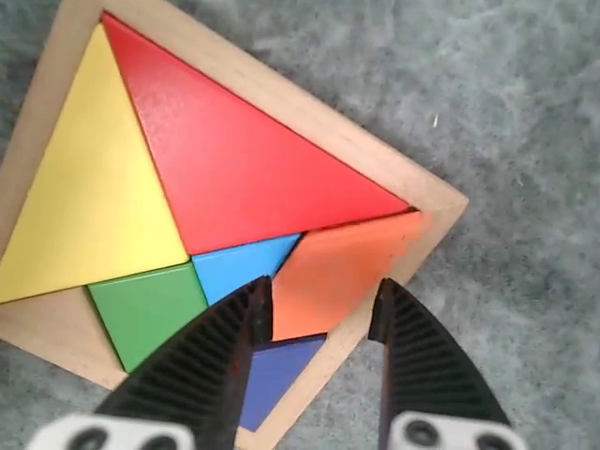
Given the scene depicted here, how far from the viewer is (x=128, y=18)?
4.25 inches

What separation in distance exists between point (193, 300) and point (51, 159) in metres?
0.06

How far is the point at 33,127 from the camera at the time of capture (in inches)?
4.63

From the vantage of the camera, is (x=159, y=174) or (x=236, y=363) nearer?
(x=236, y=363)

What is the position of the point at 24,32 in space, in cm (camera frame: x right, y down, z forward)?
(-7.7, -5.2, 11.3)

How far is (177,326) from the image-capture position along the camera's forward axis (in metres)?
0.14

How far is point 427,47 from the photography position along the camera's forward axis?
11.6cm

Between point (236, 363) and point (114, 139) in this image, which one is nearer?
point (236, 363)

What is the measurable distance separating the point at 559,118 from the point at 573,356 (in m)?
0.09

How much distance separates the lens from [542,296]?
0.468ft

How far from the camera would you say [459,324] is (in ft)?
0.48

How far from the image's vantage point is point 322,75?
0.12 m

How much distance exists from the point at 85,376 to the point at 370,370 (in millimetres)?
101

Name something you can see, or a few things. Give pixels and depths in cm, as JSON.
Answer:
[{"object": "red triangle", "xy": [243, 163], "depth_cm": 12.0}, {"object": "yellow triangle", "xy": [90, 197], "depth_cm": 12.4}, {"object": "green square", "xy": [146, 309], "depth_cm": 13.7}, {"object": "square wooden tray", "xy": [435, 202], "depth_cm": 12.2}]

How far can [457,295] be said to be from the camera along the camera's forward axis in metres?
0.14

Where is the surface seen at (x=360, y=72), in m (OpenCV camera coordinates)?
(0.014, -0.043, 0.118)
